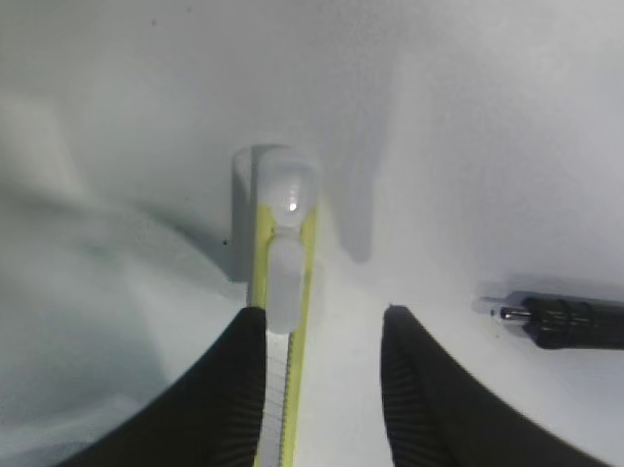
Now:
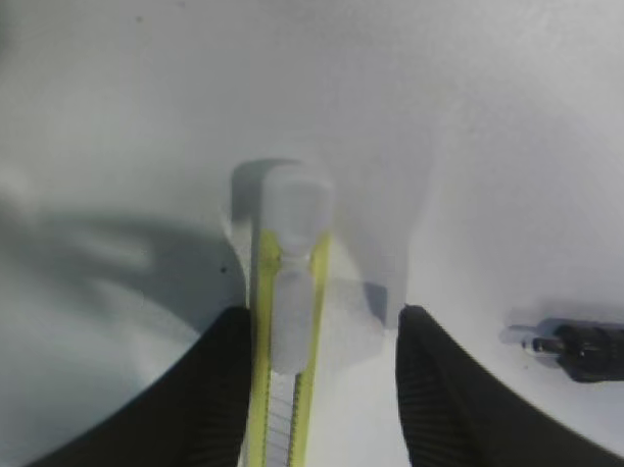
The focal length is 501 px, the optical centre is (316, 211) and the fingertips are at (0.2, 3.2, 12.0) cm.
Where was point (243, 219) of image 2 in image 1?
[242, 198]
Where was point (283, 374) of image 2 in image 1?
[279, 334]
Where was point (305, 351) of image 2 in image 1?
[297, 311]
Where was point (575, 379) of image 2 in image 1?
[540, 346]
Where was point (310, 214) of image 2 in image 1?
[300, 193]
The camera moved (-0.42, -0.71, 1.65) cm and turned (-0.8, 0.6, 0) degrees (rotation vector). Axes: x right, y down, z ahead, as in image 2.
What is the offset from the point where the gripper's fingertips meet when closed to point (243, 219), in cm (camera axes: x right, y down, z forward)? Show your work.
In image 1: (242, 198)
Lens distortion: small
With the camera's turn undone = (242, 198) rotated by (0.8, -0.6, 0) degrees = (237, 191)
Parallax in y = 191 − 219 = -28 px
Pixels from centre = 191 − 211 = -20 px
Depth = (focal length × move down − pixels from centre × move ahead) / parallax = (501 × (-0.71) − (-20) × 1.65) / (-28) = (-355.71 − (-33)) / (-28) = -322.71 / (-28) = 11.5 cm
Right of the camera = (x − centre x) × depth / focal length = (243 − 316) × 11.5 / 501 = -1.7 cm
Down from the camera = (y − centre y) × depth / focal length = (219 − 211) × 11.5 / 501 = 0.2 cm
Offset = (right, down, depth) − fingertips = (-1.7, 0.2, 11.5) − (0.2, 3.2, 12.0) = (-1.9, -3.0, -0.5) cm
If I closed now, would that point be between the fingertips? no
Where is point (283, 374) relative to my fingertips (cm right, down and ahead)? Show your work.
In image 1: (279, 334)
Lens distortion: small
With the camera's turn undone = (279, 334) rotated by (0.8, -0.6, 0) degrees = (274, 327)
Parallax in y = 327 − 374 = -47 px
Pixels from centre = 327 − 211 = 116 px
Depth = (focal length × move down − pixels from centre × move ahead) / parallax = (501 × (-0.71) − 116 × 1.65) / (-47) = (-355.71 − 191.4) / (-47) = -547.11 / (-47) = 11.6 cm
Right of the camera = (x − centre x) × depth / focal length = (283 − 316) × 11.6 / 501 = -0.8 cm
Down from the camera = (y − centre y) × depth / focal length = (374 − 211) × 11.6 / 501 = 3.8 cm
Offset = (right, down, depth) − fingertips = (-0.8, 3.8, 11.6) − (0.2, 3.2, 12.0) = (-1.0, 0.6, -0.4) cm
If I closed now, would that point be between the fingertips? yes
